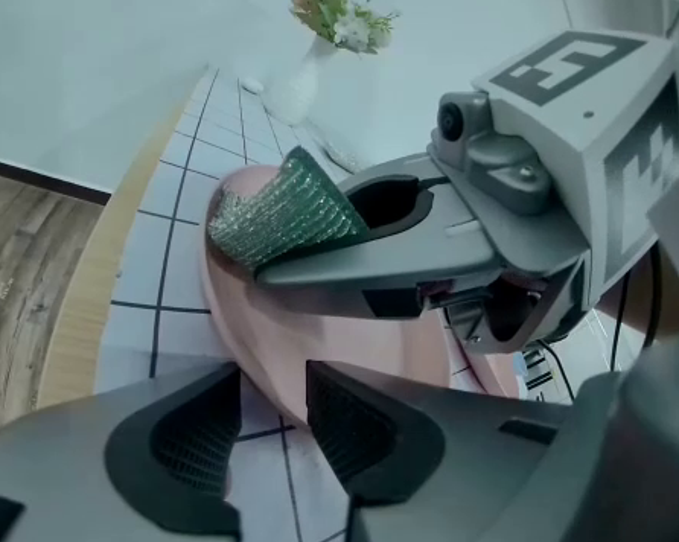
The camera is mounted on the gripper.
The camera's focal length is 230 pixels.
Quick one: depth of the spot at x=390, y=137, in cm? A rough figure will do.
Roughly 92 centimetres.

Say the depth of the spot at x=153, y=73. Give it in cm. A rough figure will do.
Somewhere near 39 centimetres.

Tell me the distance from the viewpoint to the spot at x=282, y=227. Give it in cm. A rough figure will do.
About 11 centimetres from the camera.

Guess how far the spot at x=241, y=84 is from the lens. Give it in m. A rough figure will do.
Looks like 0.46 metres.

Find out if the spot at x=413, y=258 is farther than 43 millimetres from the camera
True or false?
True.

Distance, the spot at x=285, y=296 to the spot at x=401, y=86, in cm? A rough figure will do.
It's about 98 centimetres.

